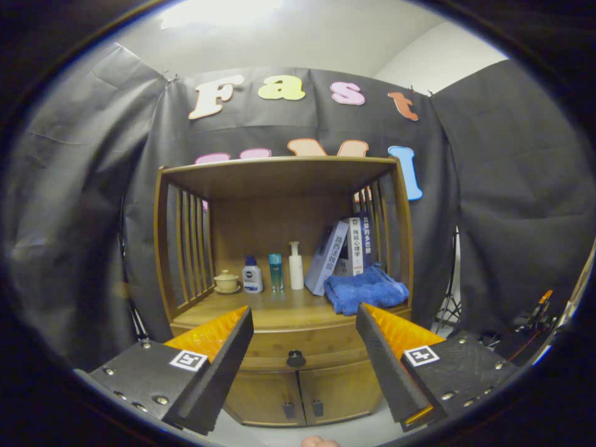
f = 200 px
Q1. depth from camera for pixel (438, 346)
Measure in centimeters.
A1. 5.9 centimeters from the camera.

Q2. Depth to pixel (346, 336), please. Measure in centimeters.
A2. Approximately 35.3 centimeters.

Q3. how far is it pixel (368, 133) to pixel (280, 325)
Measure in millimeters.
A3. Looks like 968 millimeters.

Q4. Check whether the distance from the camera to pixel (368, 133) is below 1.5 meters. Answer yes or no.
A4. Yes

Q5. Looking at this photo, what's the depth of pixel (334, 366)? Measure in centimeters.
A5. Roughly 34.0 centimeters.

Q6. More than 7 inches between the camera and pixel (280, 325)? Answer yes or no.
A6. Yes

